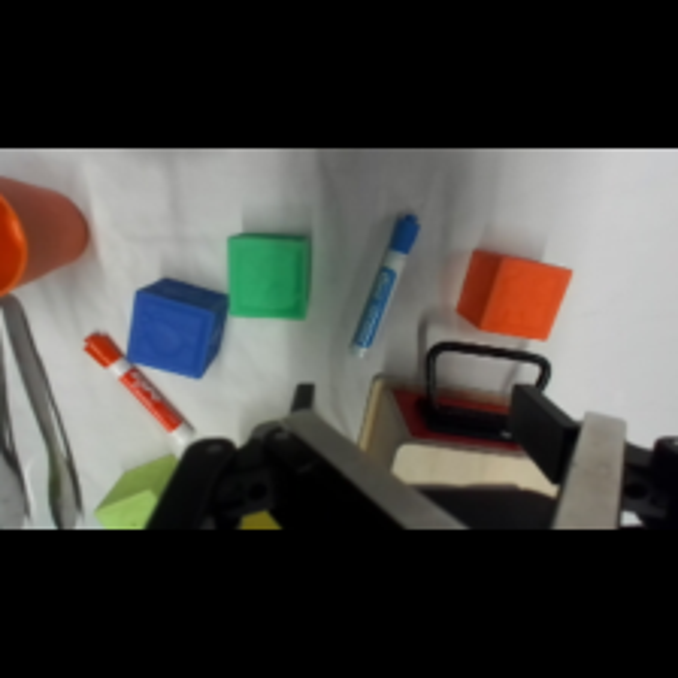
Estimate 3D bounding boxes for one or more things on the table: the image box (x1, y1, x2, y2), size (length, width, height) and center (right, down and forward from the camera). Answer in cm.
1. orange cube: [457, 251, 572, 339], [5.9, 5.5, 5.2], [13.1, -3.6, 28.9] cm

